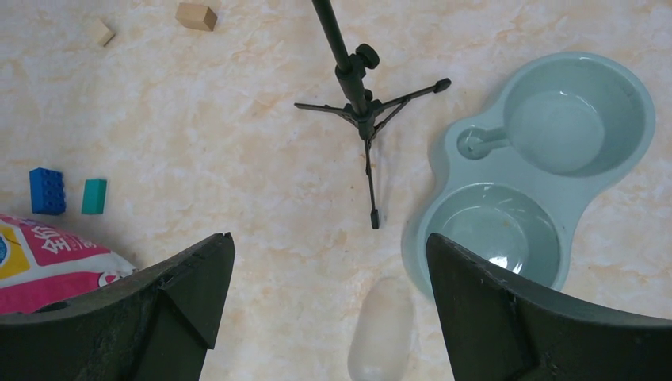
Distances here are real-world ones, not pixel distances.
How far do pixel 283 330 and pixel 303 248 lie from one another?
98 mm

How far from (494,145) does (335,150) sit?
0.181m

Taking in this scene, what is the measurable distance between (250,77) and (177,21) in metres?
0.168

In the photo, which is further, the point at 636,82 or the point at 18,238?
the point at 18,238

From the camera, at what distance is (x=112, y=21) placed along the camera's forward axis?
0.549 meters

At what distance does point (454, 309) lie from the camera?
115mm

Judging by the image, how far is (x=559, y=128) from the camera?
36.8 centimetres

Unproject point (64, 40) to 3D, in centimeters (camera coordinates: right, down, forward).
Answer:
(-45.3, -25.3, 56.4)

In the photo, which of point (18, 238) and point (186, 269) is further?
point (18, 238)

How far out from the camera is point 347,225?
0.407m

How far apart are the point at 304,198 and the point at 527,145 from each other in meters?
0.260

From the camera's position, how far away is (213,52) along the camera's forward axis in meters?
0.494

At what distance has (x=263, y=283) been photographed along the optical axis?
0.417m

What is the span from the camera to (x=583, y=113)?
364 millimetres

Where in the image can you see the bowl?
[539,159]

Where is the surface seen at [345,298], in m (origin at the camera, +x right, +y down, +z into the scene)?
(0.010, 0.121, 0.393)

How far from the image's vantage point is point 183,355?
103mm

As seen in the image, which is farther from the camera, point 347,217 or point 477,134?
point 347,217
